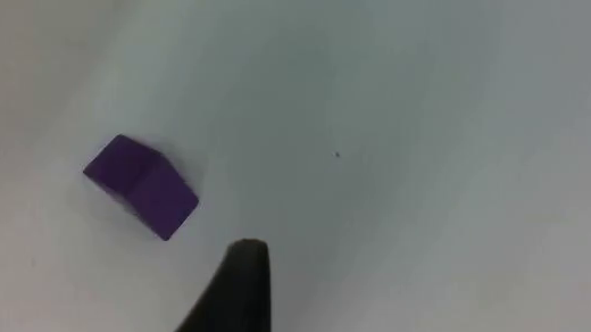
Tell me if the purple block is wider than 0.71 inches.
yes

What's the overall length of the purple block? Measure in inches. No need to be exact.
roughly 2 inches

What's the depth to the purple block? Measure in inches. No need to be exact.
roughly 14 inches

